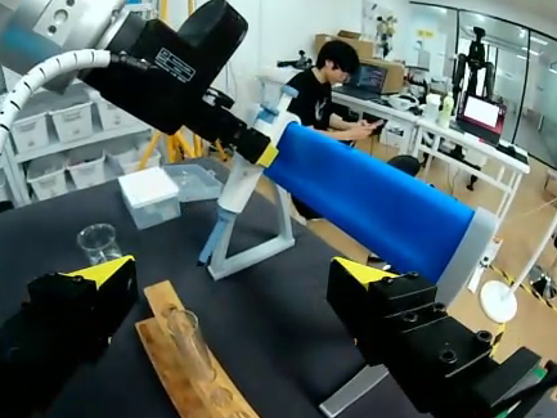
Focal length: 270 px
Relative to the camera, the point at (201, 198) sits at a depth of 1.9 ft.
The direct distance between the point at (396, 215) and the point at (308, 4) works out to 11.0 ft.
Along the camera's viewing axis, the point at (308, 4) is 8.4 ft out.
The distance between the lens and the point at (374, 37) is 11.9 ft.
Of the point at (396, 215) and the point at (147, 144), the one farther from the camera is the point at (147, 144).
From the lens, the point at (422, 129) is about 4.7 ft away.
